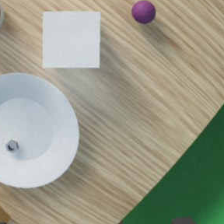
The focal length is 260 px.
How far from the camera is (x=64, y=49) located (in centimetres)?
26.4

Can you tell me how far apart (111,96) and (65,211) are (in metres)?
0.19

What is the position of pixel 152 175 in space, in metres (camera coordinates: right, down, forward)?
(0.061, 0.095, 0.373)

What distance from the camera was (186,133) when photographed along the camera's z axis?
36.4 centimetres

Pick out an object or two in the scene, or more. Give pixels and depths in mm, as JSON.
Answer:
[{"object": "block", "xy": [71, 39], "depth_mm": 262}, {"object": "nut", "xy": [9, 148], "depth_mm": 337}, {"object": "ball", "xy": [143, 12], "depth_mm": 292}, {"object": "plate", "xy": [24, 123], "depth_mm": 335}]

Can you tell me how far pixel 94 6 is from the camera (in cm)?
31.4

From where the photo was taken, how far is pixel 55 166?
0.34 meters

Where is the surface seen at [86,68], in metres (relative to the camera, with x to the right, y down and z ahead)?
(-0.033, -0.057, 0.331)

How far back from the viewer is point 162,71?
1.118 feet

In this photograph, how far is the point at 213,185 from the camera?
68.5 cm

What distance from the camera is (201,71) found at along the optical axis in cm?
34.5

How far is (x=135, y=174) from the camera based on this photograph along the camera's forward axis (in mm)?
371
